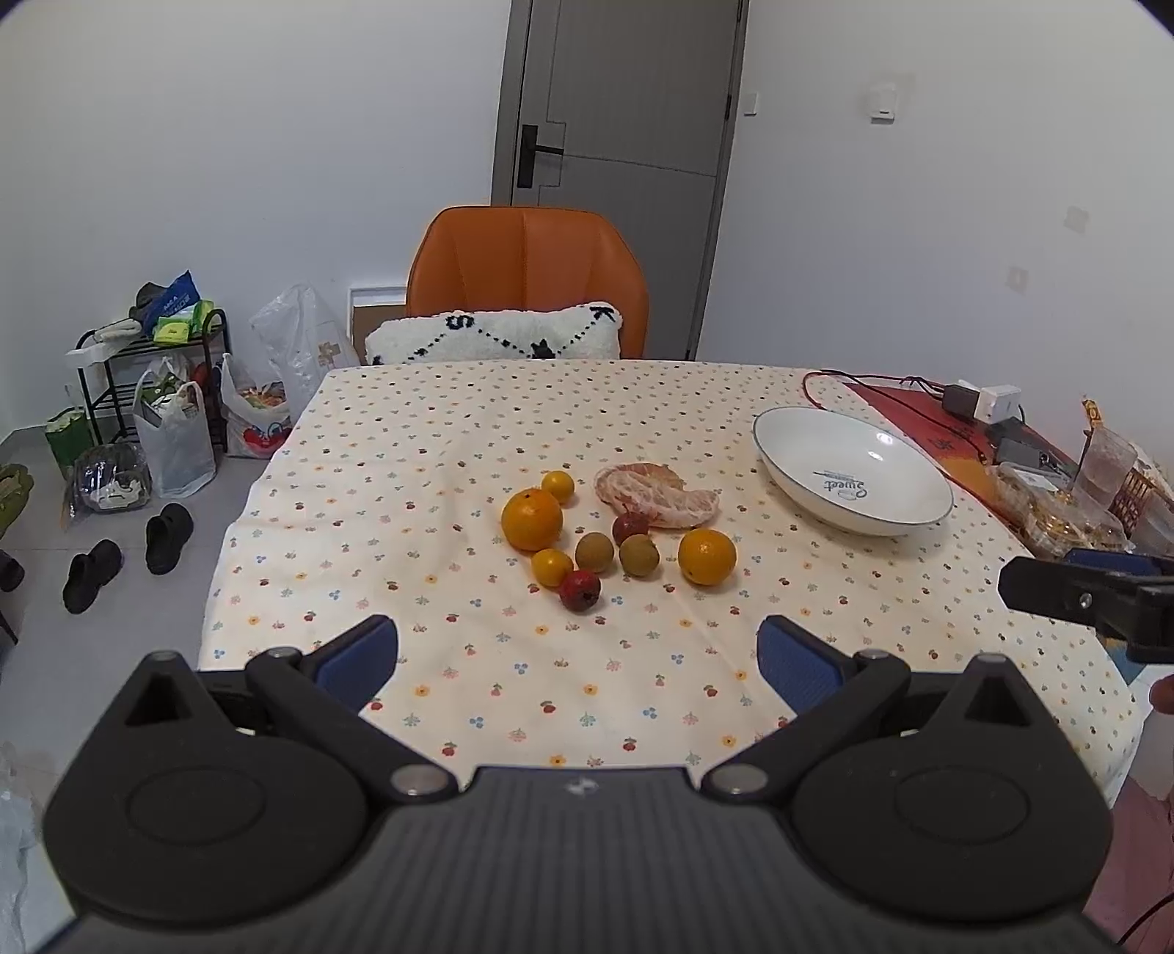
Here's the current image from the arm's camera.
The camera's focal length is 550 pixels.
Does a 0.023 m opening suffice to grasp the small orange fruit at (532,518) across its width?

no

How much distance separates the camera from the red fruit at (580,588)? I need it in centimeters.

31.8 cm

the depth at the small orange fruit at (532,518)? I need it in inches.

13.9 in

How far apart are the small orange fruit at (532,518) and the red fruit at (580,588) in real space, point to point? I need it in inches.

2.4 in

